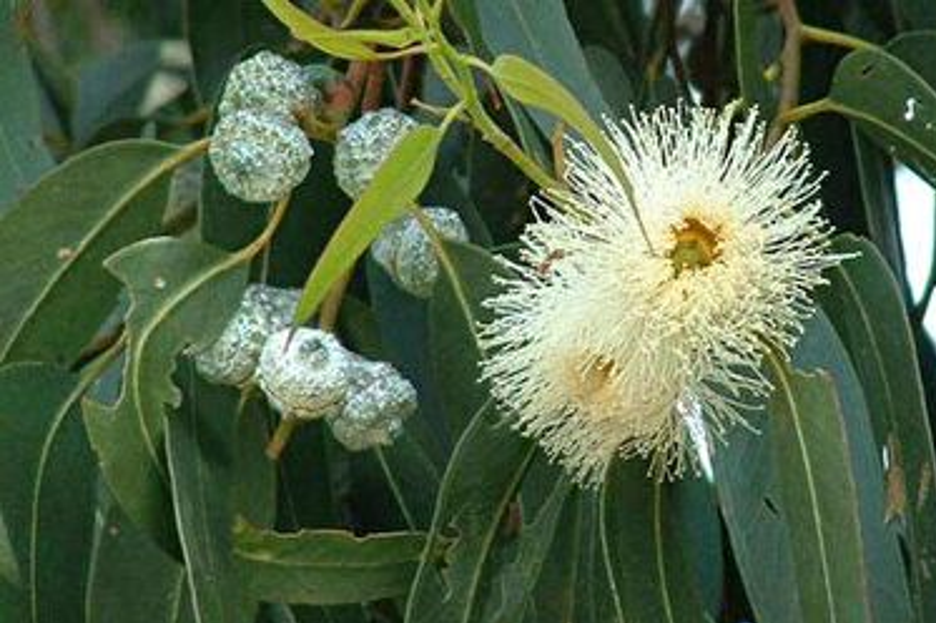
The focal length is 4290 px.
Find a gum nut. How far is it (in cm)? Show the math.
Pixel: (247, 335)
Opposite edges: (209, 380), (284, 290)
Size in pixels = √((284 - 209)² + (380 - 290)²) = 117 px
Real size ≈ 2.1 cm
Depth = focal length × real size / size in pixels = 4290 × 2.1 / 117 = 77.0 cm
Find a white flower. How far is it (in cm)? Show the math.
Pixel: (658, 287)
Opposite edges: (543, 443), (794, 131)
Size in pixels = √((794 - 543)² + (443 - 131)²) = 400 px
Real size ≈ 6.8 cm
Depth = focal length × real size / size in pixels = 4290 × 6.8 / 400 = 72.9 cm
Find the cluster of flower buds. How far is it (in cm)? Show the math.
Pixel: (307, 370)
Opposite edges: (227, 327), (402, 420)
Size in pixels = √((402 - 227)² + (420 - 327)²) = 198 px
Real size ≈ 3.5 cm
Depth = focal length × real size / size in pixels = 4290 × 3.5 / 198 = 75.8 cm
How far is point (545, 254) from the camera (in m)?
0.743
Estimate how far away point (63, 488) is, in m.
0.804
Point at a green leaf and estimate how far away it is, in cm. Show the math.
Pixel: (151, 352)
Opposite edges: (131, 518), (184, 239)
Size in pixels = √((184 - 131)² + (518 - 239)²) = 284 px
Real size ≈ 5.0 cm
Depth = focal length × real size / size in pixels = 4290 × 5.0 / 284 = 75.5 cm
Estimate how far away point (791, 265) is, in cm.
73.6
